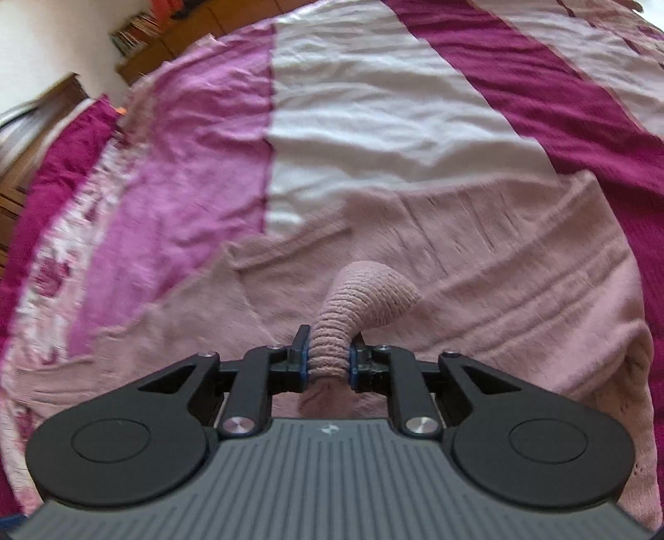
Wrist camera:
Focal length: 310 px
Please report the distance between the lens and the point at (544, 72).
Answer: 28.9 centimeters
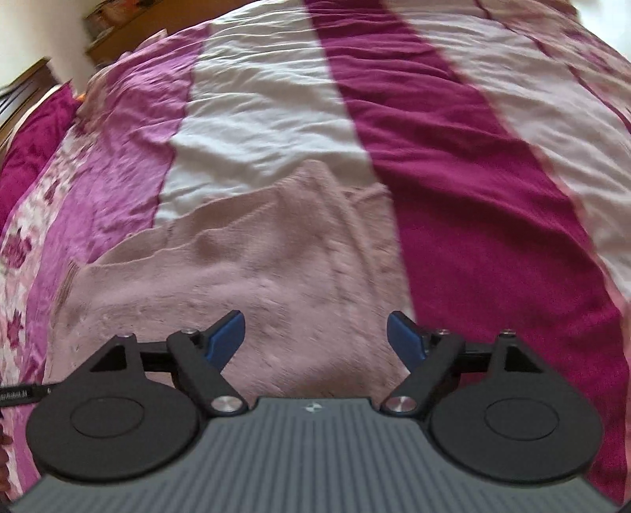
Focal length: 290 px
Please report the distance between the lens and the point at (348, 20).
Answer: 50.0 centimeters
